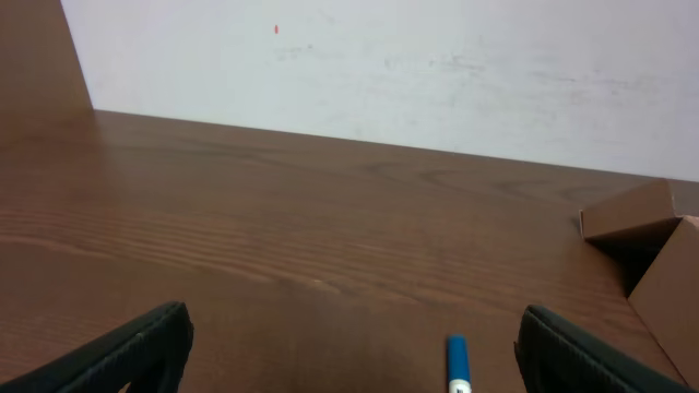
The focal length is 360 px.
Q1. Would moving the gripper 400 millimetres in its pointing direction leave it still before the box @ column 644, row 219?
A1. no

Q2. how should the end effector move to reach the blue marker, relative to itself
[mm]
A2. That's 80 millimetres to the right, 153 millimetres down and 118 millimetres forward.

Q3. Does the end effector need a leftward or rightward shift to align with the box?
A3. Hmm, right.

